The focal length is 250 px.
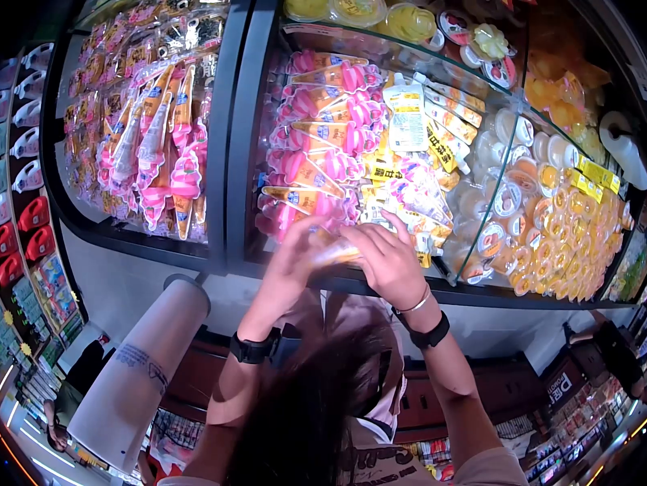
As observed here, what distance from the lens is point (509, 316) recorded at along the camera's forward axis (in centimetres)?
155.3

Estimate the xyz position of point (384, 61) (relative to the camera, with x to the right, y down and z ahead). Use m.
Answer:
(0.117, -0.347, 0.374)

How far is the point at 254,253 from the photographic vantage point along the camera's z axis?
42.6 cm

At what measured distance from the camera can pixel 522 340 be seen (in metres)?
1.862

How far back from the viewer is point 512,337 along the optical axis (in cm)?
179.3

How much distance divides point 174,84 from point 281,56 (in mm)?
199

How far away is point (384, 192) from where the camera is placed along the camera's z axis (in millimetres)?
471

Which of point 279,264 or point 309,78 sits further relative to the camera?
point 309,78

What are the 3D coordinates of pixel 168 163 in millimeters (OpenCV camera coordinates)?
(-245, -127, 324)

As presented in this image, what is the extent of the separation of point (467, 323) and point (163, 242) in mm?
1833

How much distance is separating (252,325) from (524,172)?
0.503 m

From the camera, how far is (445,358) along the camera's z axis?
303 mm

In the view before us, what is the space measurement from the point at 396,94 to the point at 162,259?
0.511 m

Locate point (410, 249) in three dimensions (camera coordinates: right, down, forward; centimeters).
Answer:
(11.3, 0.8, 31.1)

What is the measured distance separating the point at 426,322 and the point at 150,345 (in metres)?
0.361

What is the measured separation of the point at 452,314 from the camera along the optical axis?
53.97 inches

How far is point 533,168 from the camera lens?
0.315 m

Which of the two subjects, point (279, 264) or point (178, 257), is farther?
point (178, 257)

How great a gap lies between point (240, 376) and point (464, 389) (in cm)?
33.6

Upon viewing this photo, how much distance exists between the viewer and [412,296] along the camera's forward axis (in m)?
0.303

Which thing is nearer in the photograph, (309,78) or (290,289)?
(290,289)
